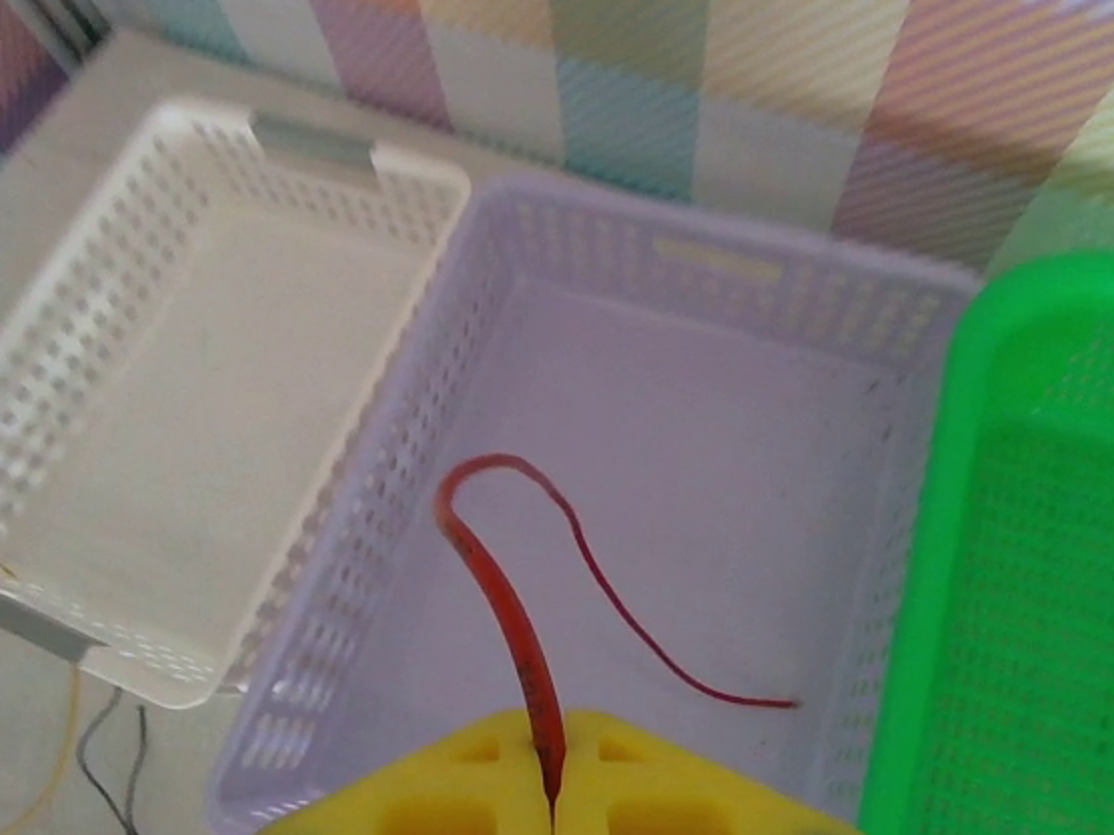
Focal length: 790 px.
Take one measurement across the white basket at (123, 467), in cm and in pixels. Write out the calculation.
Real size: about 29.6 cm
Edge pixels: (24, 634), (256, 115)
Size in pixels = sqrt((256 - 24)^2 + (634 - 115)^2) = 568 px
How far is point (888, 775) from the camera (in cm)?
27.8
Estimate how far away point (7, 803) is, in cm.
40.7
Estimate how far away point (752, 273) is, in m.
0.40
